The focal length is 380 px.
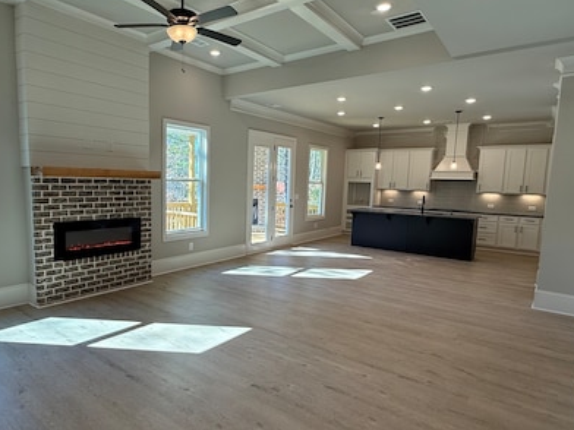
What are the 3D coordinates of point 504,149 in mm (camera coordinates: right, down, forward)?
(4612, -1401, 8943)

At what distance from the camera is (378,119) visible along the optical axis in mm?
8873

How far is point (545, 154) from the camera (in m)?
8.55

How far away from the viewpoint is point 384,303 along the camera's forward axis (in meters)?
4.80

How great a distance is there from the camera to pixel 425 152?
32.1 ft

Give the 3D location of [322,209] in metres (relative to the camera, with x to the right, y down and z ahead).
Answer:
(0.84, -0.12, 9.98)

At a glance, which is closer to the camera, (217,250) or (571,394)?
(571,394)

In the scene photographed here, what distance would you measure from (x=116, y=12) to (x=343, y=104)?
4.26 m

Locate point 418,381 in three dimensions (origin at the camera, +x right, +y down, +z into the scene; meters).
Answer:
(0.94, 1.23, 2.95)

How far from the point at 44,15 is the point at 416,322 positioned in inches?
202

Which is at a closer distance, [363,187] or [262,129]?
[262,129]

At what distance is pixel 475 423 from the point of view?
2.48 m

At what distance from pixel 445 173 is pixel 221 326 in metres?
7.30

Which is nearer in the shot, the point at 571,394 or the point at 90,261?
the point at 571,394

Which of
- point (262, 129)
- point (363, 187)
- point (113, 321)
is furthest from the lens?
point (363, 187)

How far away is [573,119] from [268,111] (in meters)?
4.63

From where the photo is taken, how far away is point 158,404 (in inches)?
93.3

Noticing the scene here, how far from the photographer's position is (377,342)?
359 cm

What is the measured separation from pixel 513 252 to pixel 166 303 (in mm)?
7663

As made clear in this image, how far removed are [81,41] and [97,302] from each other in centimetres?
305

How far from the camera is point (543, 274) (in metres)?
4.89

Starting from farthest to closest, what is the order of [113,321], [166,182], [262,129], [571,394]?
[262,129], [166,182], [113,321], [571,394]

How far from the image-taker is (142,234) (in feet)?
16.7
